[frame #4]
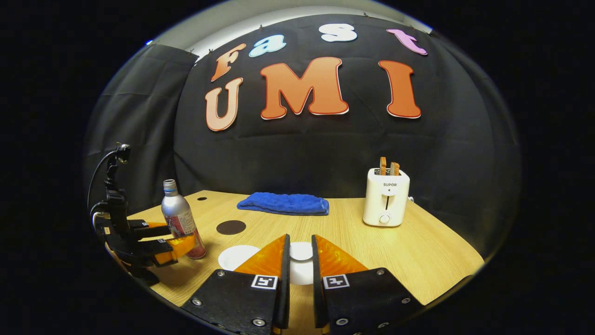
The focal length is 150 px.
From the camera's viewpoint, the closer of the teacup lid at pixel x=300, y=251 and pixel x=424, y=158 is the teacup lid at pixel x=300, y=251.
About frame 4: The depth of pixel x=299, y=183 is 66 centimetres.
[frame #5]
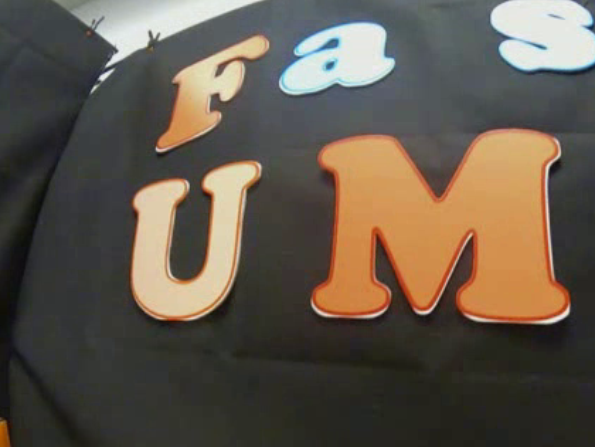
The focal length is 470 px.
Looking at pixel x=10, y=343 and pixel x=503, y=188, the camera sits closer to pixel x=503, y=188.
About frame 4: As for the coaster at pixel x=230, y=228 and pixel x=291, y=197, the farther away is pixel x=291, y=197.
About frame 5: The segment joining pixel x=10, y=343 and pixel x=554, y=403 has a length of 110 centimetres.
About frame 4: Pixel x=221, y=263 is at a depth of 17 centimetres.
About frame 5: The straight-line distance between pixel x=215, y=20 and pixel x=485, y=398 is 126 centimetres.
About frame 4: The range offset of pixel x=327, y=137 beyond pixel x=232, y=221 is 11 centimetres.
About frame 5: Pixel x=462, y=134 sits 68 centimetres from the camera.
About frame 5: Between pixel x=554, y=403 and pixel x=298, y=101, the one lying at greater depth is pixel x=298, y=101.
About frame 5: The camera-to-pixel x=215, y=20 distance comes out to 119 centimetres.
